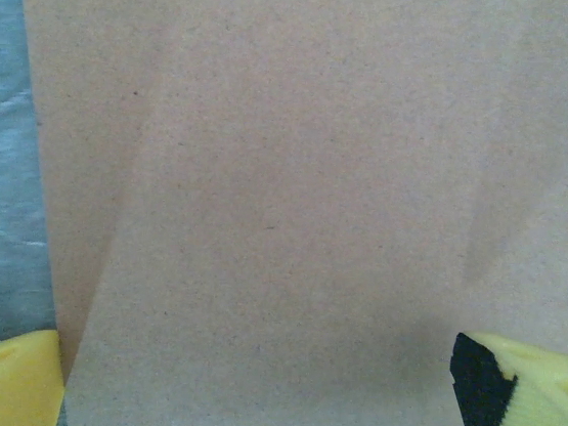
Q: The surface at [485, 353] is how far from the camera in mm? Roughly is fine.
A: 81
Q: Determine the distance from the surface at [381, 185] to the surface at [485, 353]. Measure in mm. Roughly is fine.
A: 44
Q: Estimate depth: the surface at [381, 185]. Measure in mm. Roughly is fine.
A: 103
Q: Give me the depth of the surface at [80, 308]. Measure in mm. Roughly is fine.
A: 91
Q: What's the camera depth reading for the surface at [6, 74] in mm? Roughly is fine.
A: 83
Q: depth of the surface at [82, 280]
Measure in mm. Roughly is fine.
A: 90
